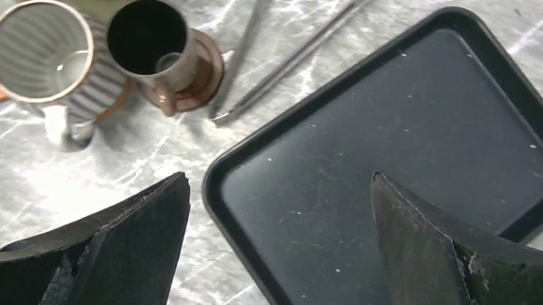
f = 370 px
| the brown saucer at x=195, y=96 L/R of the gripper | left |
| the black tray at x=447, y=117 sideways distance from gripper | right by 0.169 meters |
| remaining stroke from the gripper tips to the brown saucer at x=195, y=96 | 0.187 meters |
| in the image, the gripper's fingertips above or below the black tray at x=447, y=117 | below |
